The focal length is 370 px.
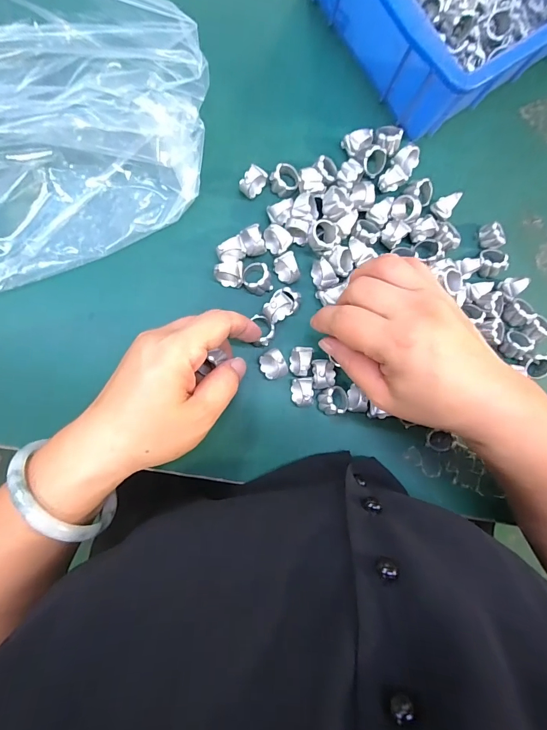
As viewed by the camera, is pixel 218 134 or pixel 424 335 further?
pixel 218 134

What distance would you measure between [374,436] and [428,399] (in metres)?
0.10

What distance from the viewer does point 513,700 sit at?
139mm

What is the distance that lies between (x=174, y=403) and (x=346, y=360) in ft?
0.36

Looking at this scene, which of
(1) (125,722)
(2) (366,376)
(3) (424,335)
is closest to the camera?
(1) (125,722)

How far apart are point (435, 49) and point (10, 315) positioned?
33.6 cm

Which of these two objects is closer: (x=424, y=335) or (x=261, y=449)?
(x=424, y=335)

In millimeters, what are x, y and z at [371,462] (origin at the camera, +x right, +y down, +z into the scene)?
(74, 73, 281)

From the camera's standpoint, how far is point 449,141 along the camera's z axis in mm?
316

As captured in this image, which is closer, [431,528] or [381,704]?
[381,704]

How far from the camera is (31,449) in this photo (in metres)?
0.22

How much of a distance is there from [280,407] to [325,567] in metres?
0.13

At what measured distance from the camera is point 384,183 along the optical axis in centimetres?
29.1

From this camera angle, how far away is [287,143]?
0.30m

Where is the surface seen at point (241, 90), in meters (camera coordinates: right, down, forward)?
(-0.025, -0.218, 0.299)

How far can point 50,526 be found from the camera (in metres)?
0.20

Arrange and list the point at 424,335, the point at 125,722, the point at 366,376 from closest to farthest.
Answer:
the point at 125,722 < the point at 424,335 < the point at 366,376

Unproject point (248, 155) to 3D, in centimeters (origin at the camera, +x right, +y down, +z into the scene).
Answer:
(-2.0, -16.5, 29.4)

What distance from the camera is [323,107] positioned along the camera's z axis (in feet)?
1.00

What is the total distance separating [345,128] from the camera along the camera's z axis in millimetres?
305

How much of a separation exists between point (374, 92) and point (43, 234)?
28.1cm

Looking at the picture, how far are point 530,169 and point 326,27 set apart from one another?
0.21m

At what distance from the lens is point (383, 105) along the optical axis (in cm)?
30.7
